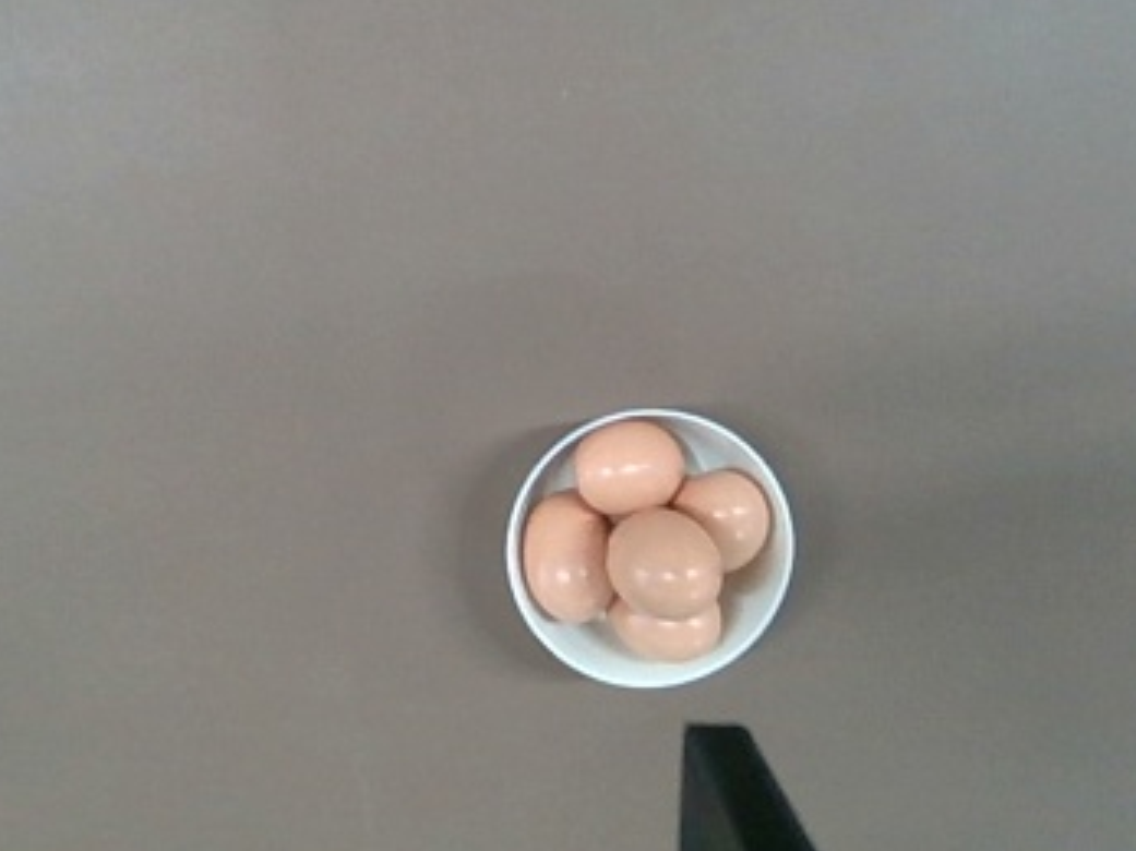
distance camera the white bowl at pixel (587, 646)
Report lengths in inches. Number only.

21

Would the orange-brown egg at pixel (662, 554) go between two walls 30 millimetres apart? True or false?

false

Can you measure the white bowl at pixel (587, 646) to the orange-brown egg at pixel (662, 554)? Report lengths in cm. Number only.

7

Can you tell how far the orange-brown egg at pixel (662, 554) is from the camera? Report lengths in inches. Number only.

20

